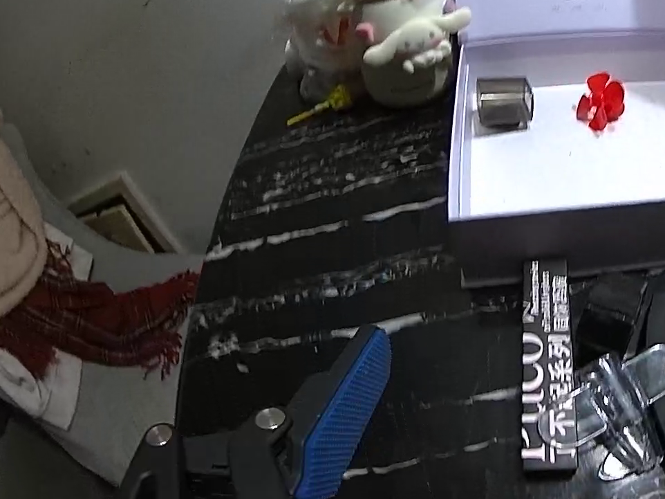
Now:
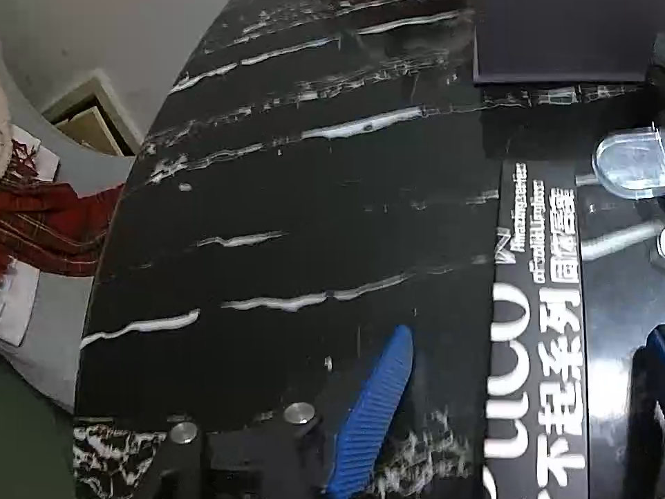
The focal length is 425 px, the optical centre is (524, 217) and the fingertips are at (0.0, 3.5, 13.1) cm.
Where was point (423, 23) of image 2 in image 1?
[418, 210]
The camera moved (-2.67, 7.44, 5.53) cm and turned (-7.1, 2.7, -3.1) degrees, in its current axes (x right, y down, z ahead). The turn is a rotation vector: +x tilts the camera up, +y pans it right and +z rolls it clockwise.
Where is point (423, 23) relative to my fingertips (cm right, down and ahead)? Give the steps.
Match in image 1: (418, 210)
Lens distortion: too large to triangulate
Depth ≈ 24.0 cm
Right of the camera ≈ -6.3 cm
Down from the camera ≈ -12.0 cm
Offset = (right, down, depth) − fingertips = (-6.3, -12.0, 24.0) − (0.0, 3.5, 13.1) = (-6.3, -15.5, 10.9) cm
Between the fingers? no
